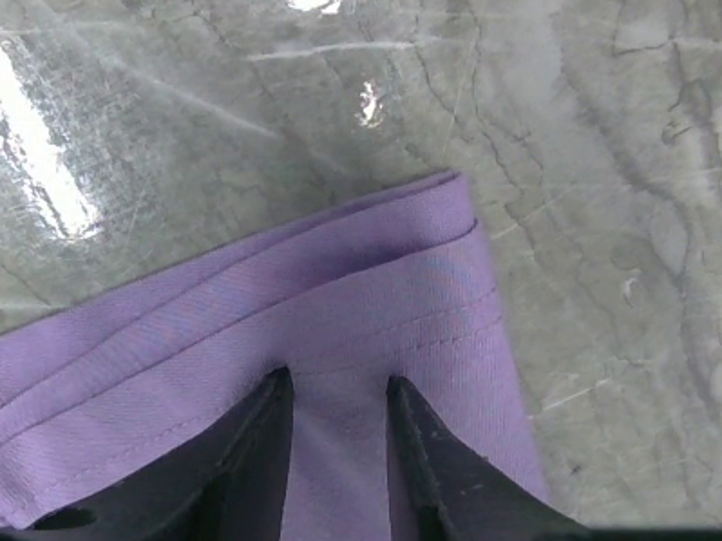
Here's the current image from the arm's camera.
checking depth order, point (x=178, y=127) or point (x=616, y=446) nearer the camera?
Point (x=178, y=127)
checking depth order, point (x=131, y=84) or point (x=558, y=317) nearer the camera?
Point (x=131, y=84)
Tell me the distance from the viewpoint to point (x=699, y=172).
5.9 inches
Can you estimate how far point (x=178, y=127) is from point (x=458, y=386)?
3.1 inches
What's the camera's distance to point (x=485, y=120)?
5.6 inches
